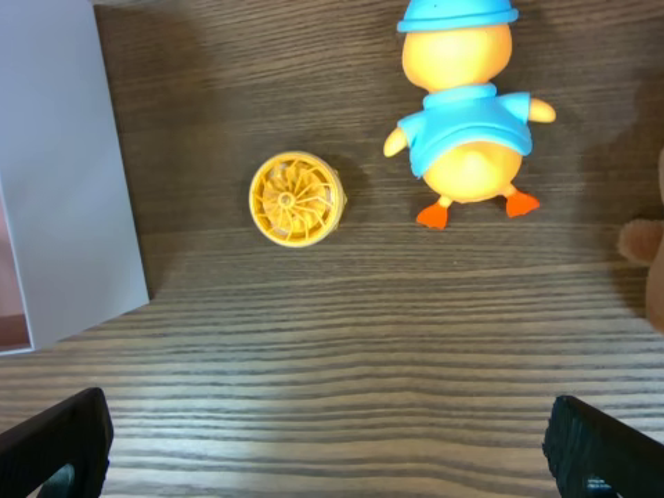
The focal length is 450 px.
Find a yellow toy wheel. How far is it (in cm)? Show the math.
Pixel: (295, 199)
Opposite edges: (275, 156), (317, 240)
Span in pixels = √((317 - 275)² + (240 - 156)²) = 94 px
Real span ≈ 5.0 cm
Distance = focal length × real span / span in pixels = 450 × 5.0 / 94 = 23.9 cm
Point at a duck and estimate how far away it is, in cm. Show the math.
Pixel: (465, 136)
Opposite edges: (414, 114), (555, 114)
Span in pixels = 555 - 414 = 141 px
Real span ≈ 6.5 cm
Distance = focal length × real span / span in pixels = 450 × 6.5 / 141 = 20.7 cm
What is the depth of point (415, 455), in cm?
27.1
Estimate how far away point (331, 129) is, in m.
0.256
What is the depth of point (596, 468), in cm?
7.8
